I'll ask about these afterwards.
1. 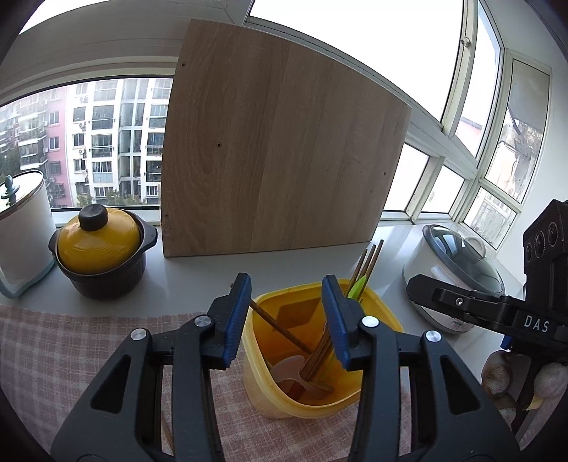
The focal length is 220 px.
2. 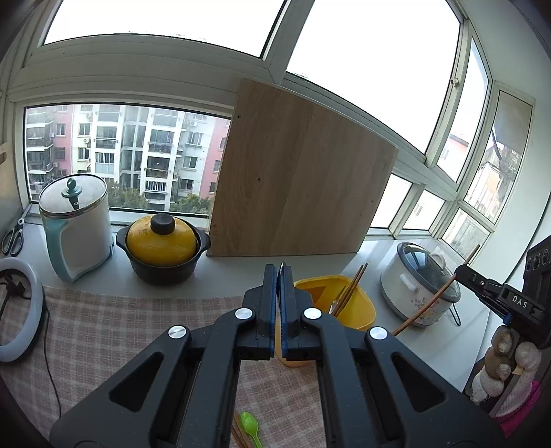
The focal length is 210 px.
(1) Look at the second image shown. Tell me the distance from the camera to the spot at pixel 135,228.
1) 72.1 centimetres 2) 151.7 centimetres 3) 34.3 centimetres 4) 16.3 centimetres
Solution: 3)
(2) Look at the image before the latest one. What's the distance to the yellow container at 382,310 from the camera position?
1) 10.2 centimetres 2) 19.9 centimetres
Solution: 2)
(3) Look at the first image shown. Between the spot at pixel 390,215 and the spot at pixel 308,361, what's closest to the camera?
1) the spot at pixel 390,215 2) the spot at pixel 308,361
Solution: 2)
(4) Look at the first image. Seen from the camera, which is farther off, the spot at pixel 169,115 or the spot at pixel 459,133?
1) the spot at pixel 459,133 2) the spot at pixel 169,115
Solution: 1)
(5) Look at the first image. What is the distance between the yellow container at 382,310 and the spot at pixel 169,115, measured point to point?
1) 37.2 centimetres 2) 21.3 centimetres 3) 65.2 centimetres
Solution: 1)
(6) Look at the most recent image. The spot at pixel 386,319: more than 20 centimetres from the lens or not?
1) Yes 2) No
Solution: 1)
